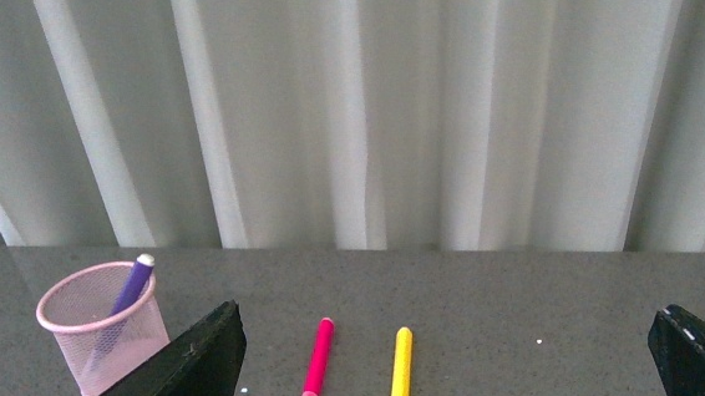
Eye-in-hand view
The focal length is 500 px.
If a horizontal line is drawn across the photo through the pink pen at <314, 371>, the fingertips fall above it.
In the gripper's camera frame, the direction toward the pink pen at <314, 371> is down.
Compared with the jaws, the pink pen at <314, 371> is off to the left.
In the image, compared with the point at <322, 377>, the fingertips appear higher.
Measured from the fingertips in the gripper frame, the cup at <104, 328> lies 244 mm left, 210 mm down and 215 mm forward.
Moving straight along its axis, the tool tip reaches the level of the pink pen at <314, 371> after 244 mm.
